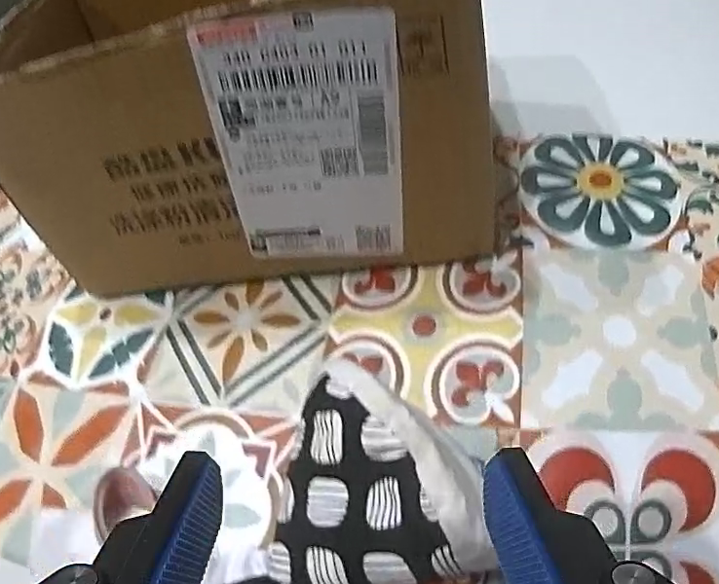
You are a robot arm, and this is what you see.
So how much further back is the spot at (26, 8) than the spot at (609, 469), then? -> 2.0 inches
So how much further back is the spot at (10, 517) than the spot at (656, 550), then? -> 2.3 inches
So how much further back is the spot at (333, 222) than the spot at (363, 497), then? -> 3.0 inches
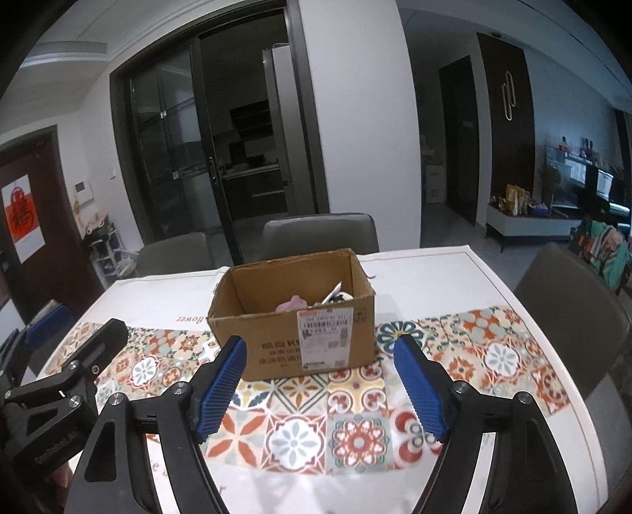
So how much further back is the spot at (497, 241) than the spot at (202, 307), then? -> 57.7 inches
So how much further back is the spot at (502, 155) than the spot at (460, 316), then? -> 50.4 inches
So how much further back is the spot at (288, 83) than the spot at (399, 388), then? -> 32.8 inches
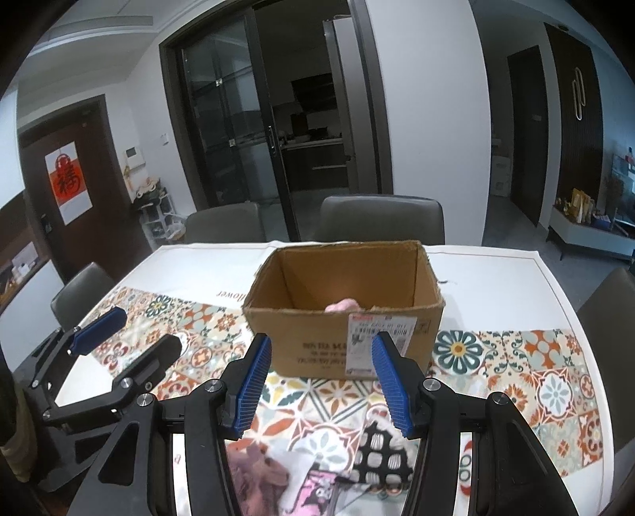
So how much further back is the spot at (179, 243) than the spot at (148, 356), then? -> 65.0 inches
